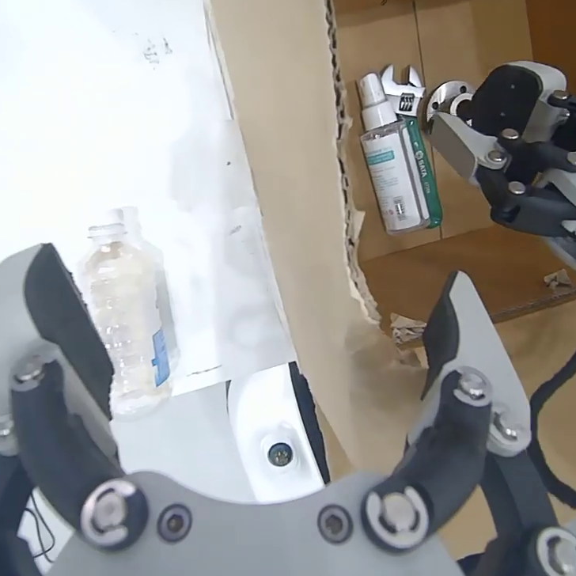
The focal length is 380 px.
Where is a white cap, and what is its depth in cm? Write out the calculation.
Position in the image: (377, 109)
Edges: (365, 76), (381, 125)
Span in pixels = √((381 - 365)² + (125 - 76)²) = 52 px
Physical span ≈ 4.5 cm
Depth = focal length × physical span / span in pixels = 380 × 4.5 / 52 = 32.9 cm
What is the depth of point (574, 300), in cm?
22.3
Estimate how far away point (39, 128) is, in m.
0.32
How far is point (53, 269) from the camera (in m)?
0.11
